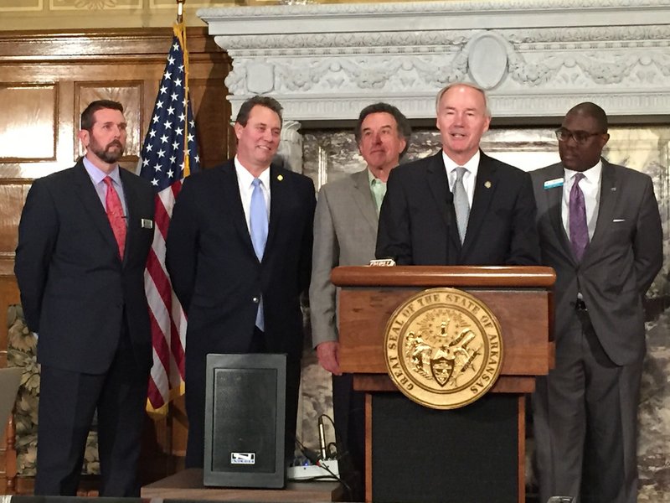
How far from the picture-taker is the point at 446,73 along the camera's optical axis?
4.83 m

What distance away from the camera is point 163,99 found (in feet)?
16.3

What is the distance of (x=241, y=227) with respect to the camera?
154 inches

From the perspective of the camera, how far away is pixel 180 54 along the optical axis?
5.02m

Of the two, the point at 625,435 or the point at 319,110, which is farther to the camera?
the point at 319,110

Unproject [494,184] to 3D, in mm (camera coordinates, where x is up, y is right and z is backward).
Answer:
(200, 479, -3047)

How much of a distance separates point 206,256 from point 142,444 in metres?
1.70

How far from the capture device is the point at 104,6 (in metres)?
5.43

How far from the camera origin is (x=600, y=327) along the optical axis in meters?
3.94

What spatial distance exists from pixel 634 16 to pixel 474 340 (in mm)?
2721

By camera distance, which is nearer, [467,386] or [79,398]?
[467,386]

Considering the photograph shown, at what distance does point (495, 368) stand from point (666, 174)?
2.86 m

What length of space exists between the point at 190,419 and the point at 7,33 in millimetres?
2636

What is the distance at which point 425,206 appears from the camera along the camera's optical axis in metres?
3.00

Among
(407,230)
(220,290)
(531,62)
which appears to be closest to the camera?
(407,230)

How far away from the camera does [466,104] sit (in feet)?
10.0

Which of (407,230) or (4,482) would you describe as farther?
(4,482)

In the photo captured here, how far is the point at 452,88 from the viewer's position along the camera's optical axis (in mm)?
3096

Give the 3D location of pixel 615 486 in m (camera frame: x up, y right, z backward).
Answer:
(-0.93, 1.11, -4.02)

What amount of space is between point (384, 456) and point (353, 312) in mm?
387

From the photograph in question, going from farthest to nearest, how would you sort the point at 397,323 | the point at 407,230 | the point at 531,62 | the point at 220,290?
1. the point at 531,62
2. the point at 220,290
3. the point at 407,230
4. the point at 397,323

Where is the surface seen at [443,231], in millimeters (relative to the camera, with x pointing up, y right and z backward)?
(57, 316, -2955)

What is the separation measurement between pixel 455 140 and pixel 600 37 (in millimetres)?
1975
